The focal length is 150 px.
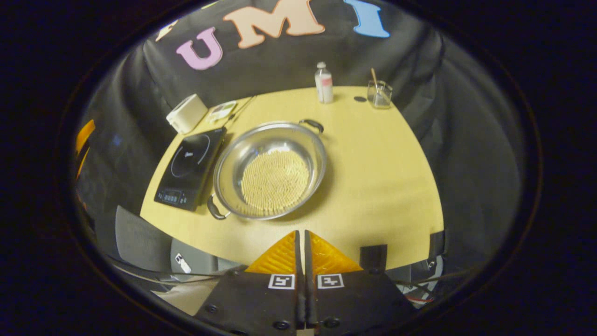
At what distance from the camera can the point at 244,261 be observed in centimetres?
27.2

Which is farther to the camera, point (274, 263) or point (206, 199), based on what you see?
point (206, 199)

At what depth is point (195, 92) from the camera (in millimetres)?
593

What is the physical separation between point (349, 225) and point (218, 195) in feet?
0.994

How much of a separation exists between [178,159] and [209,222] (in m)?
0.326

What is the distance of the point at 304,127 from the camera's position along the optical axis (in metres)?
0.356

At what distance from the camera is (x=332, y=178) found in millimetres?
352

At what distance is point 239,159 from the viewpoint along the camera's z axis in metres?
0.415

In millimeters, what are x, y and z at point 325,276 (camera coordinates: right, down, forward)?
(15, 69, 65)

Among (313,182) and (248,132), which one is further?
(248,132)

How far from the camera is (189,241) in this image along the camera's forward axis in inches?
12.45

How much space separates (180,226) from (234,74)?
0.783 m

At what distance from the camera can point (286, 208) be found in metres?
0.323

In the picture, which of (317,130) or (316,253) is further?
(317,130)

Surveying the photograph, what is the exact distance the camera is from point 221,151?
0.489 metres

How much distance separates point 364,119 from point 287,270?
20.43 inches

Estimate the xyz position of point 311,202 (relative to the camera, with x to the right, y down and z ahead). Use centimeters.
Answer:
(2.8, 7.9, 32.8)
